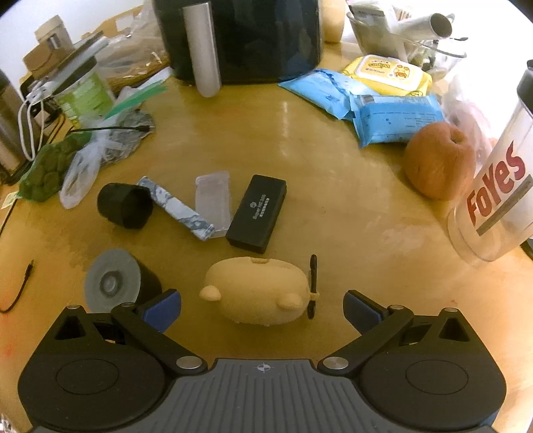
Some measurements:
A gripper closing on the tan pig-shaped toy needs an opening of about 42 millimetres.
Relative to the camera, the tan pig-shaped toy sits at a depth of 138 millimetres.
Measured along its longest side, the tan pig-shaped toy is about 63 millimetres.
